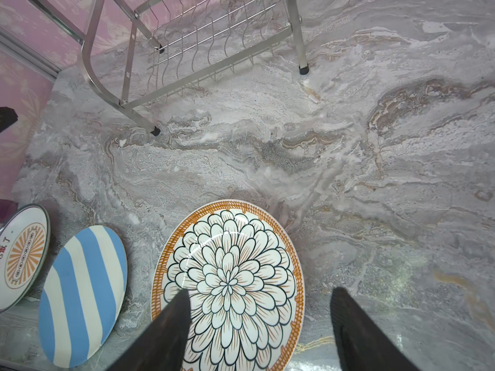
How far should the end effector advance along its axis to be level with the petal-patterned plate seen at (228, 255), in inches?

6.2

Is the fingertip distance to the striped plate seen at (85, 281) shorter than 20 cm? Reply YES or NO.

NO

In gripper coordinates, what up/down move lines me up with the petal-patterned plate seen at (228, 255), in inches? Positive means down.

5.2

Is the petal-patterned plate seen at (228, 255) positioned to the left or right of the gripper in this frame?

left

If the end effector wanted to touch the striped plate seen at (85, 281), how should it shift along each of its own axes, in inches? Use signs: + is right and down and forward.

-11.9, 8.9, 7.6

